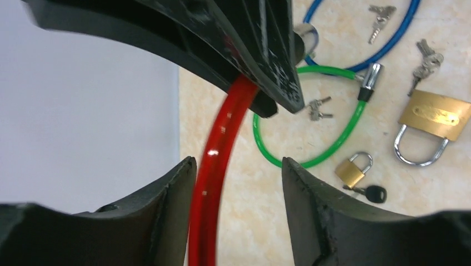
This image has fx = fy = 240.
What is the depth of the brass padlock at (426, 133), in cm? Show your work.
True size ~ 9.9 cm
Opposite edges: (411, 165), (445, 96)
Size in pixels = sqrt((445 - 411)**2 + (165 - 96)**2) = 77 px
Distance from the camera = focal length * true size / size in pixels = 240 * 9.9 / 77 = 30.9 cm
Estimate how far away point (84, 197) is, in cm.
55.0
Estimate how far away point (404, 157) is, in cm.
34.2
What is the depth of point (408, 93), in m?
0.343
